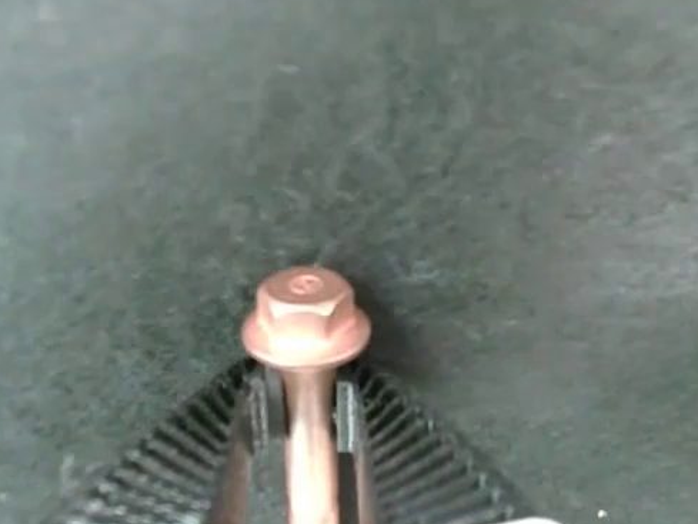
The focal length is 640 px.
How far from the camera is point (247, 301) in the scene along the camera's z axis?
12.3cm

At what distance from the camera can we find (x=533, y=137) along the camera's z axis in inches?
4.20

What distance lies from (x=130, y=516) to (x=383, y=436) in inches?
1.45

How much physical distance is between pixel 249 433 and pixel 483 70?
0.070 meters

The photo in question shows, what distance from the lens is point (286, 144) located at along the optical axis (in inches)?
4.29

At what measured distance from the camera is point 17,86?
10.6 centimetres

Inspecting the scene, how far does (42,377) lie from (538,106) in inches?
4.28

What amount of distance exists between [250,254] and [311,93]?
32mm

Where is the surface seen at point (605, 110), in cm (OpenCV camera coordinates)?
(4.2, -2.5, 10.4)

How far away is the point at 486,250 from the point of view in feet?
0.382

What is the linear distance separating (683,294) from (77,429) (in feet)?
0.408

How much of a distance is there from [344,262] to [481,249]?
0.082 feet

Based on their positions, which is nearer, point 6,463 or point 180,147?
point 180,147

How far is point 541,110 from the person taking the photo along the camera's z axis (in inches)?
4.13

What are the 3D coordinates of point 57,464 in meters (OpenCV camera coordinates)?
(-0.063, 0.044, 0.143)

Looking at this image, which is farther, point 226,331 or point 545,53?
point 226,331

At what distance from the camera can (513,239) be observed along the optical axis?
115 millimetres

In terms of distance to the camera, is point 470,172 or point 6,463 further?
point 6,463

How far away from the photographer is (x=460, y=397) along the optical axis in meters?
0.131

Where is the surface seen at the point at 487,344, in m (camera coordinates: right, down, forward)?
(0.027, 0.016, 0.125)

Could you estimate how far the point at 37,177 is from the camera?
11.3 centimetres
